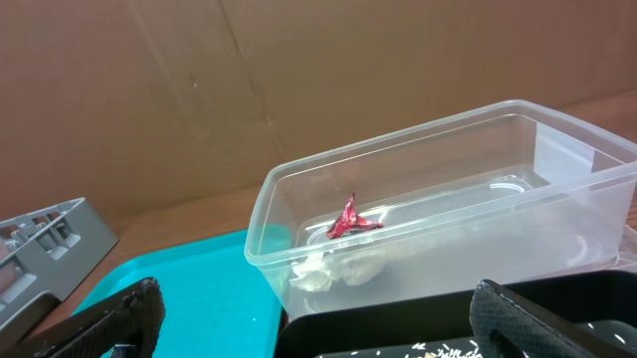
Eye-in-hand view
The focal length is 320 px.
(1) distance from camera to the spot at (276, 285)?
(A) 1333 mm
(B) 2908 mm
(C) 280 mm
(D) 611 mm
Solution: C
(2) How far is the spot at (272, 37) from where the picture was taken?
(A) 283 mm
(B) 539 mm
Solution: B
(3) how far is the spot at (421, 308) from the spot at (276, 285) in real life
(A) 122 mm
(B) 83 mm
(C) 57 mm
Solution: A
(4) From this vantage point, how far off is the spot at (421, 308)?
(A) 874 mm
(B) 475 mm
(C) 258 mm
Solution: C
(5) The spot at (141, 195) vs the spot at (273, 300): how much deeper into the scene is the first?
(A) 350 mm
(B) 612 mm
Solution: A
